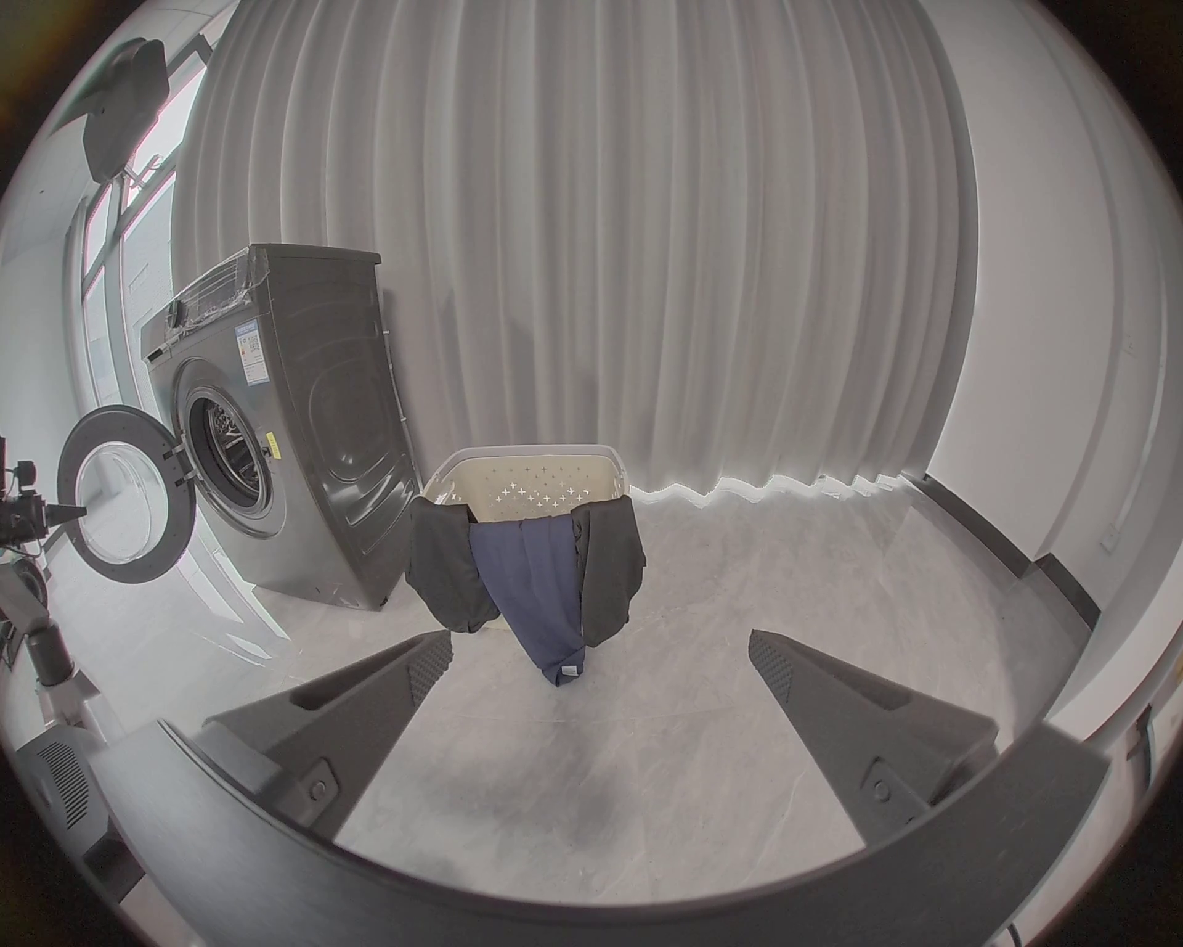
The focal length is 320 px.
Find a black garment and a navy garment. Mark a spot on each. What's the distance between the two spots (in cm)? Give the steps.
Black garment: pixel (610, 553), depth ≈ 50.8 cm
Navy garment: pixel (524, 560), depth ≈ 51.5 cm
Offset in the image plane ≈ 14.2 cm
Depth offset = 51.5 - 50.8 = 0.7 cm
Total distance = sqrt(offset in the image plane^2 + depth offset^2) = sqrt(14.2^2 + 0.7^2) = 14.2 cm
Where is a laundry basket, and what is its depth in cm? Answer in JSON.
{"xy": [527, 481], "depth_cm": 76.4}
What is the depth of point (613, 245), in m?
0.76
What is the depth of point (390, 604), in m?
0.73
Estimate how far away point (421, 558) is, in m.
0.52
